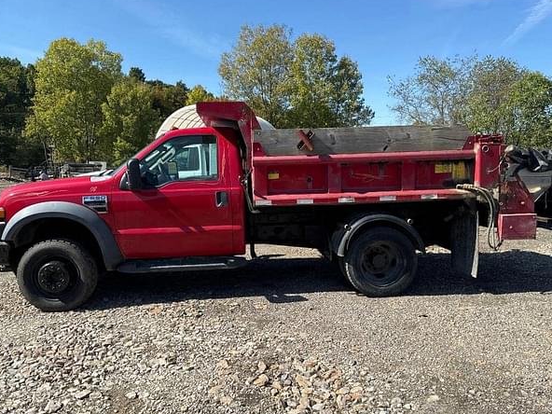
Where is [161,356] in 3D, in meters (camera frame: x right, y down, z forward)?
(-1.06, 1.39, 4.11)

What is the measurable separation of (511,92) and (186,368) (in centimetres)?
2100

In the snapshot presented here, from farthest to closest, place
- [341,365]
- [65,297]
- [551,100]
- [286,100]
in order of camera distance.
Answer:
[286,100] → [551,100] → [65,297] → [341,365]

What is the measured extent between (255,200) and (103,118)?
111 feet

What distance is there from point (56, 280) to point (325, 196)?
344cm

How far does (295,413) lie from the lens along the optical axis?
3.18 metres

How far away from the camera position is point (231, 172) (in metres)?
5.61

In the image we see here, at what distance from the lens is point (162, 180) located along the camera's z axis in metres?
5.47

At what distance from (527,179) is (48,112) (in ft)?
115

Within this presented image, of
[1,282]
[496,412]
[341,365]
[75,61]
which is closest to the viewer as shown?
[496,412]

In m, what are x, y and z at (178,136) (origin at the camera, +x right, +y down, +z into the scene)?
(-1.23, -0.88, 5.58)

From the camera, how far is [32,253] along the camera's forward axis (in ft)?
17.2

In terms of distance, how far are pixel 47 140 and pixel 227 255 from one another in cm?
4226

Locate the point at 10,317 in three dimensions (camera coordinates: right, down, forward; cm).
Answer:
(-312, 130, 518)

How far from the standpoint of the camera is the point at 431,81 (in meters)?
25.7

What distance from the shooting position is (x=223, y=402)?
3342 millimetres

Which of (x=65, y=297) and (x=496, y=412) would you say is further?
(x=65, y=297)

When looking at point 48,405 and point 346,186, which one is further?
point 346,186

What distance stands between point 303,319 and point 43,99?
3569 cm

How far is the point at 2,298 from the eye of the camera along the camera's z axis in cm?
584

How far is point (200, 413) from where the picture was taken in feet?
10.5

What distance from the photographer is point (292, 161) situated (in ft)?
18.0

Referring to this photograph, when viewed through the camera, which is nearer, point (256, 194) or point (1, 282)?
point (256, 194)
